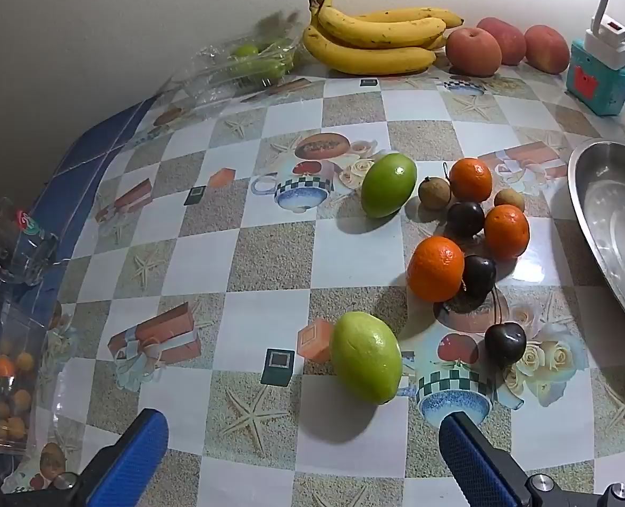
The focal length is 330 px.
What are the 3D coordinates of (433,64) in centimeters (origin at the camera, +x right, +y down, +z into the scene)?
(16.2, -26.5, 37.0)

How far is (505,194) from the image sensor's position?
0.210 meters

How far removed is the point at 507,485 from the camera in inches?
2.20

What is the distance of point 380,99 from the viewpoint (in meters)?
0.331

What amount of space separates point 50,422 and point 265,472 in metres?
0.244

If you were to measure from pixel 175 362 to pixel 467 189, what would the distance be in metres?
0.251

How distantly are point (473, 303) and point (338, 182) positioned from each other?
0.486 feet

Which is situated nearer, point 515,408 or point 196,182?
point 515,408

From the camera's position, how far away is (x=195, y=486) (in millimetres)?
165

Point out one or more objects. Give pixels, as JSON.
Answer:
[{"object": "teal box", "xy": [597, 78]}]

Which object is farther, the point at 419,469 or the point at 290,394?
the point at 290,394

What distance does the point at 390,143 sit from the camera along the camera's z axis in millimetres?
292

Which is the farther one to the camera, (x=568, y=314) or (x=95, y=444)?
(x=95, y=444)

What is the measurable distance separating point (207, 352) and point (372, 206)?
0.522 ft

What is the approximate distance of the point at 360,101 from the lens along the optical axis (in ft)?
1.102

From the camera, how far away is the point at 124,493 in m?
0.059

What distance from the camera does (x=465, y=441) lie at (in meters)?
0.081

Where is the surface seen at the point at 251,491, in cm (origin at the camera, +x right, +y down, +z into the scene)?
(-3.7, 14.4, 15.8)
